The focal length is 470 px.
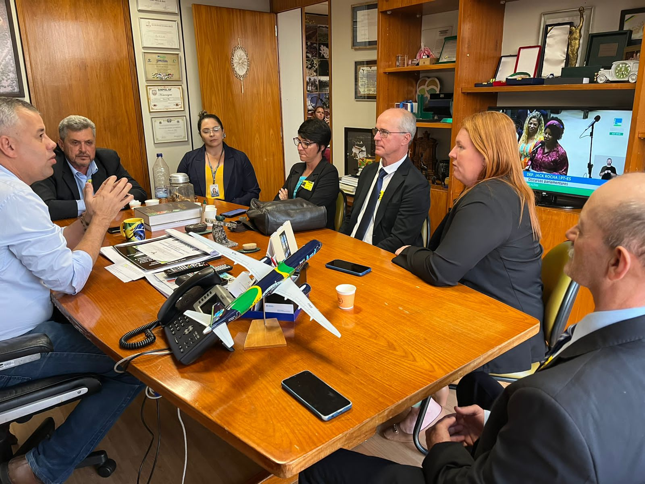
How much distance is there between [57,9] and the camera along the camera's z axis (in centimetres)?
371

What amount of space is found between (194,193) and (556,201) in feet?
7.97

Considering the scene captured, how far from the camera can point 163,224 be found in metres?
2.43

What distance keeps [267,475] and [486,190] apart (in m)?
1.34

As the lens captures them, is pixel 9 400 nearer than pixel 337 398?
No

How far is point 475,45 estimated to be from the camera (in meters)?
3.20

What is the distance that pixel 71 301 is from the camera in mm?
1559

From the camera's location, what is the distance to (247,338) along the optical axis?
4.16 feet

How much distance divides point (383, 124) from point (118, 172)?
2029 millimetres

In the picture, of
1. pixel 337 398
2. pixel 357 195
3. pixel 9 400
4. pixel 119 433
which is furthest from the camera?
pixel 357 195

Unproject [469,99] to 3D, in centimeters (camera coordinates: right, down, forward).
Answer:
(104, -100, 328)

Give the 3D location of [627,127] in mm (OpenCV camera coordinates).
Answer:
(1696, -635, 2592)

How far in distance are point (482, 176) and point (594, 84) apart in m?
1.29

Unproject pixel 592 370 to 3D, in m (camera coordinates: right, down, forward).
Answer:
(0.43, 0.20, 0.74)

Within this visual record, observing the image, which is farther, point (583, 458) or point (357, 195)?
point (357, 195)

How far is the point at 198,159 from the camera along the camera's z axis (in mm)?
3664

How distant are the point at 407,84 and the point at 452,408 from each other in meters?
2.74

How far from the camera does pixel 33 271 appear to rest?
4.89ft

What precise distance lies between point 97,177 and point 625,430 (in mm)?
3355

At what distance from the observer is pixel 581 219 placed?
2.99 ft

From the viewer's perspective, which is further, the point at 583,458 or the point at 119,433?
the point at 119,433

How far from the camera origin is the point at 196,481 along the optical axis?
69.9 inches

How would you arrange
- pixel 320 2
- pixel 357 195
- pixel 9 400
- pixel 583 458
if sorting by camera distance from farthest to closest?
pixel 320 2 → pixel 357 195 → pixel 9 400 → pixel 583 458
